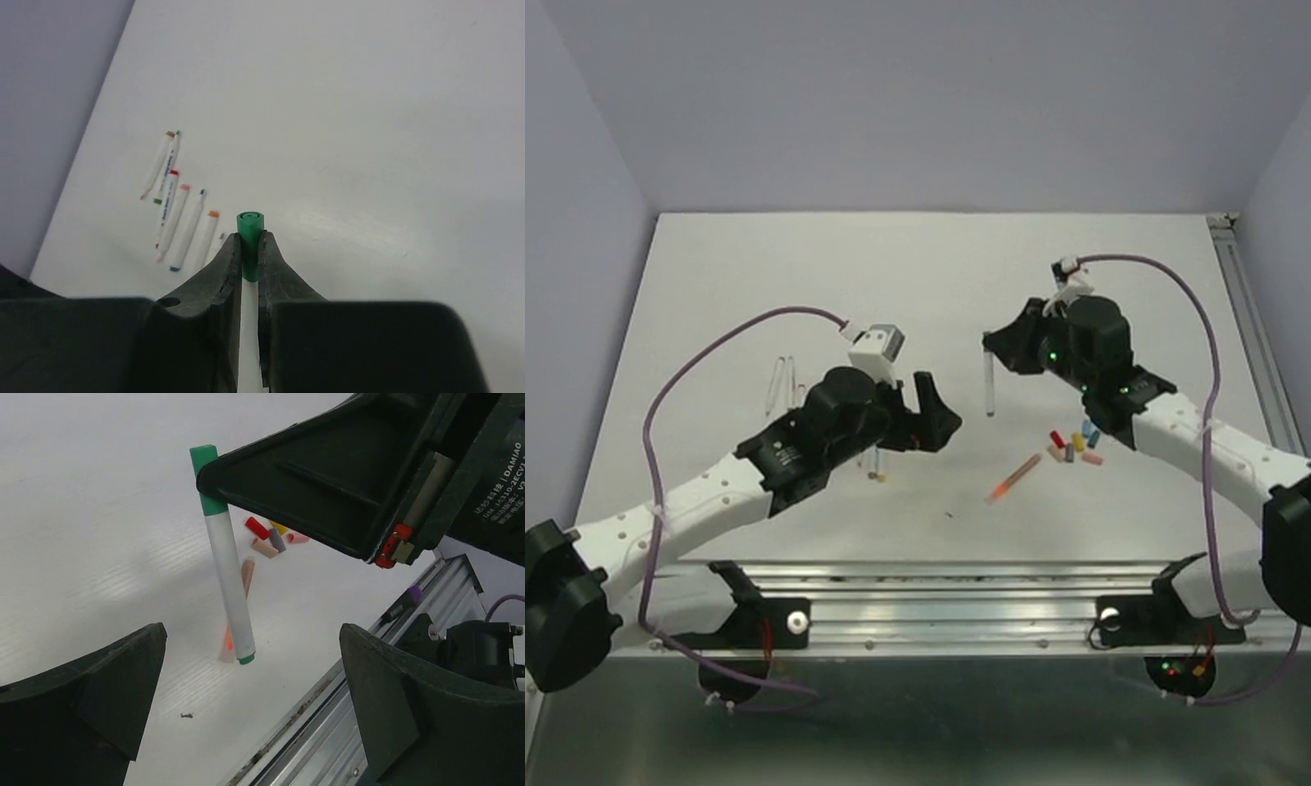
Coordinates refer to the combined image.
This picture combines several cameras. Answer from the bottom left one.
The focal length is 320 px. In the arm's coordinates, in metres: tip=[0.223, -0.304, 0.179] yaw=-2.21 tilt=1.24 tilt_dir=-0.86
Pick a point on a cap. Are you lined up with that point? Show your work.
Cap: pixel (202, 455)
Going straight down, the gripper lands at: (155, 657)
Offset right in the picture ≈ -0.034 m, ignoring height (the point only appears right of the landing spot because of the viewpoint)
Offset up in the picture ≈ 0.072 m
Picture right, in the arm's axes = (cos(yaw), sin(yaw)) = (cos(-2.21), sin(-2.21)) = (-0.597, -0.803)
Picture up, in the arm's axes = (-sin(yaw), cos(yaw)) = (0.803, -0.597)
Move = offset right · picture right + offset up · picture up = -0.034 · (-0.597, -0.803) + 0.072 · (0.803, -0.597) = (0.078, -0.016) m
Goal = tip + move = (0.223, -0.304) + (0.078, -0.016) = (0.301, -0.320) m
Length of the move = √(0.078² + (-0.016)²) = 0.080 m
Lined up (within 0.02 m)? 0.080 ≥ 0.02, so no
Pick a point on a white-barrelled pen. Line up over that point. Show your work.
White-barrelled pen: pixel (228, 582)
Going straight down, the gripper lands at: (155, 657)
Offset right in the picture ≈ -0.006 m, ignoring height (the point only appears right of the landing spot because of the viewpoint)
Offset up in the picture ≈ 0.025 m
Picture right, in the arm's axes = (cos(yaw), sin(yaw)) = (cos(-2.21), sin(-2.21)) = (-0.597, -0.803)
Picture up, in the arm's axes = (-sin(yaw), cos(yaw)) = (0.803, -0.597)
Move = offset right · picture right + offset up · picture up = -0.006 · (-0.597, -0.803) + 0.025 · (0.803, -0.597) = (0.024, -0.010) m
Goal = tip + move = (0.223, -0.304) + (0.024, -0.010) = (0.247, -0.314) m
Length of the move = √(0.024² + (-0.010)²) = 0.026 m
Lined up before moving (within 0.02 m)? 0.026 ≥ 0.02, so no
